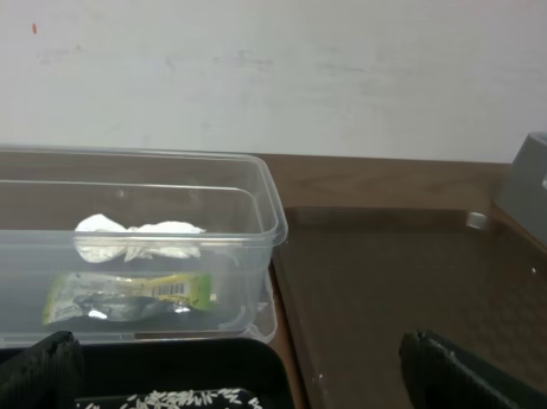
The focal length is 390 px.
The scrap at 135,237 sits 16.5 cm from the gripper's fingertips.
Moving straight along its axis, the tool tip reaches the level of the wrapper at 129,295 after 15.8 cm.
Lining my fingers up with the wrapper at 129,295 takes a sideways move of 8.1 cm to the left.
